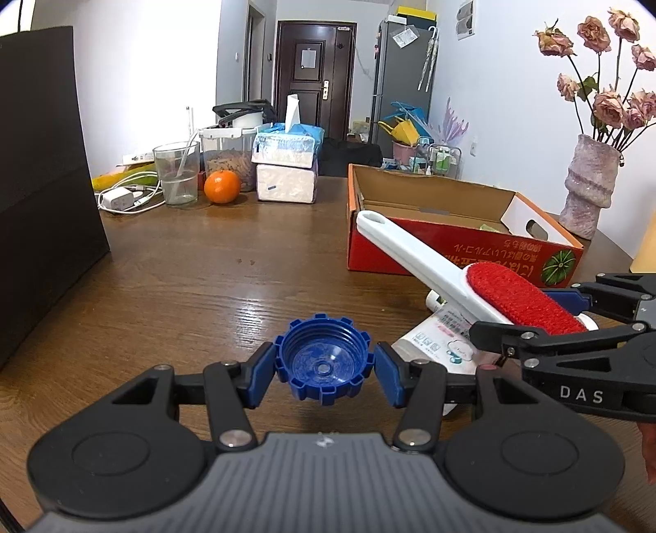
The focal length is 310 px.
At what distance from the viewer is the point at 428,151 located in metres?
1.91

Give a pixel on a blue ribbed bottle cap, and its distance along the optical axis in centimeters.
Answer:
[324,361], 16.2 centimeters

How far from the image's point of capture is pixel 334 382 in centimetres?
15.1

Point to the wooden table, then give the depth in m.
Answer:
(205,279), 0.319 m

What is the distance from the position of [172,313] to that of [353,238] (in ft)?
0.66

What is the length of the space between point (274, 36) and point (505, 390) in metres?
5.04

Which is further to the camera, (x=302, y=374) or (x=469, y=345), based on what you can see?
(x=469, y=345)

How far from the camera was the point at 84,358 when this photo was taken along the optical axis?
0.20m

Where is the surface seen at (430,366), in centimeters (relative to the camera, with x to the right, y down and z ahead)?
(3.7, 3.3, 10.1)

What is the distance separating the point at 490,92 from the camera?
1426mm

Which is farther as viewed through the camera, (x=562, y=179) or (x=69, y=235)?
(x=562, y=179)

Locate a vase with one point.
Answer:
(591, 185)

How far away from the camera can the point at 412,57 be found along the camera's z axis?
2.36m

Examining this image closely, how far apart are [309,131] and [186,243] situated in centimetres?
28.5

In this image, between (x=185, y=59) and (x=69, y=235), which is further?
(x=185, y=59)

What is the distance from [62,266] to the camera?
26.4 centimetres

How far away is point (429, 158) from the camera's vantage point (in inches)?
76.12

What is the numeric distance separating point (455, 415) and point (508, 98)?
1.73 metres

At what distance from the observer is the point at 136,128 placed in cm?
236.2

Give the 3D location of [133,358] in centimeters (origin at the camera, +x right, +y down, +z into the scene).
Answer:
(-16.3, 7.2, 21.6)
